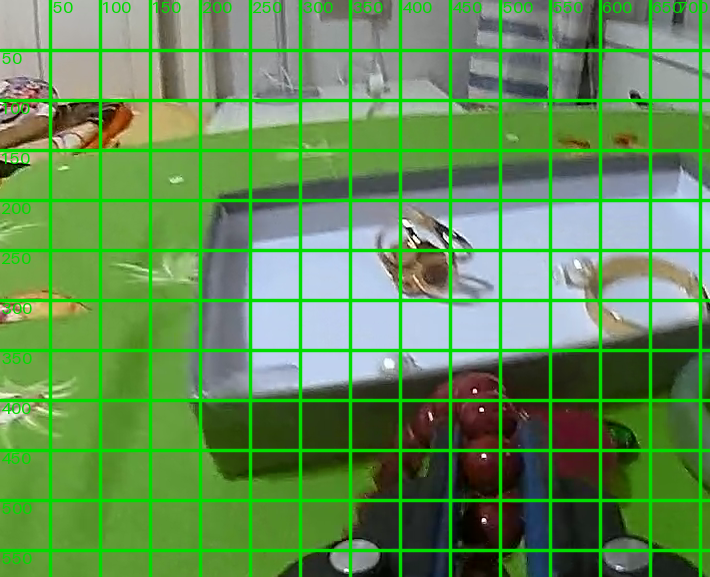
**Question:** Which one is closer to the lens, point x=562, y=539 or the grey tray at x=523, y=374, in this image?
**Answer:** In this photo, of point x=562, y=539 and the grey tray at x=523, y=374, the one closer to the camera is point x=562, y=539.

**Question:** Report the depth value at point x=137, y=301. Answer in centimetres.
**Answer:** The picture puts point x=137, y=301 at a depth of 29.9 centimeters.

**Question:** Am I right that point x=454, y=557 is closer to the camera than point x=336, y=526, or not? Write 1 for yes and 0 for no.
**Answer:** 1

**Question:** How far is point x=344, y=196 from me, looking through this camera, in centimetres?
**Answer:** From the lens, point x=344, y=196 is about 33.4 centimeters away.

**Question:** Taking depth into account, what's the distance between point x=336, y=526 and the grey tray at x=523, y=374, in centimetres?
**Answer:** The distance separating point x=336, y=526 and the grey tray at x=523, y=374 is roughly 7.6 centimeters.

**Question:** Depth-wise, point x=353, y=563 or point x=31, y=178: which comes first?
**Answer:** Measured from the camera, the closer of point x=353, y=563 and point x=31, y=178 is point x=353, y=563.

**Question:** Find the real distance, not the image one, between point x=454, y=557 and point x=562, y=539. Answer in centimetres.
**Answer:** Point x=454, y=557 and point x=562, y=539 sit about 1.6 centimeters from each other.

